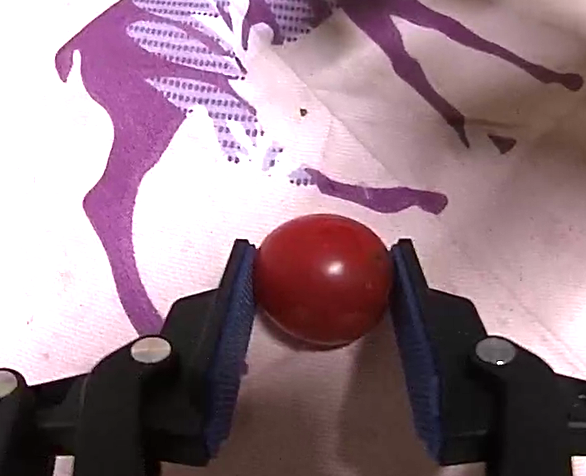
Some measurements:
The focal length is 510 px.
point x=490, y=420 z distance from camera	71 mm
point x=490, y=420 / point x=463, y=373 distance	11 mm
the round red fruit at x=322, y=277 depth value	108 mm
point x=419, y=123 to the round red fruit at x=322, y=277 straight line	73 mm
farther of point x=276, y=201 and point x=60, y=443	point x=276, y=201
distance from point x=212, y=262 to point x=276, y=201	25 mm
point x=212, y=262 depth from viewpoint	133 mm
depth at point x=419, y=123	155 mm
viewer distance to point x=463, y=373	80 mm
